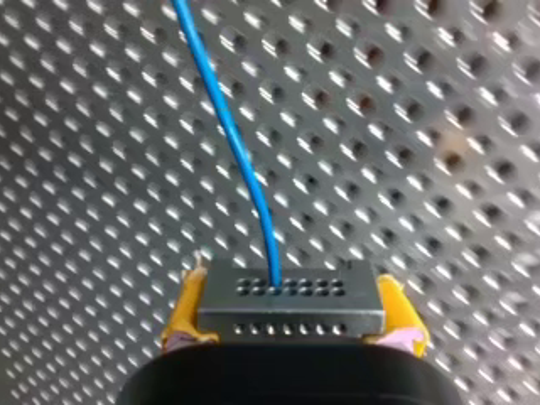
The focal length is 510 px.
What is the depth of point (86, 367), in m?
0.347
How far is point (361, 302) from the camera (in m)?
0.112
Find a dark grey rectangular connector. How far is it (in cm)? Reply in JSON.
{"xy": [324, 307], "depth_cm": 11.1}
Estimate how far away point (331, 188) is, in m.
0.233
